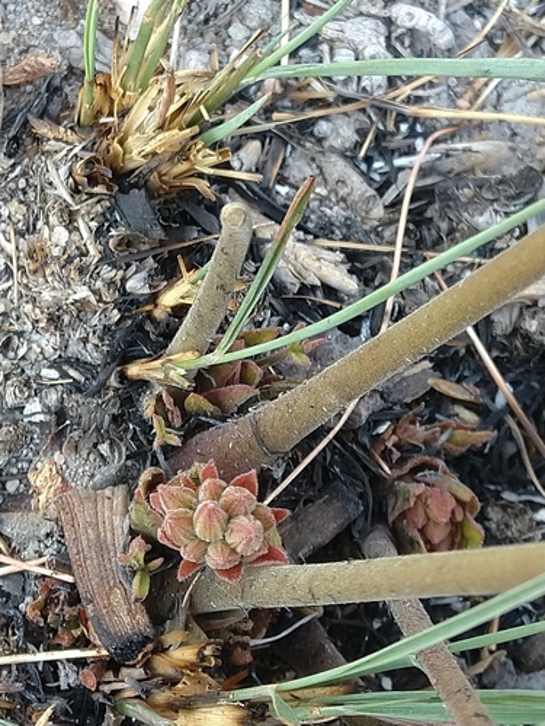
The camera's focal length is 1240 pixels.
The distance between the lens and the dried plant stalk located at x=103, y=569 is 248 millimetres.
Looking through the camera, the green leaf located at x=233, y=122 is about 248 millimetres away.
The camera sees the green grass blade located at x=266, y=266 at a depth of 204 millimetres.
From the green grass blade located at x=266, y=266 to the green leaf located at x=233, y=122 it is 55 millimetres.
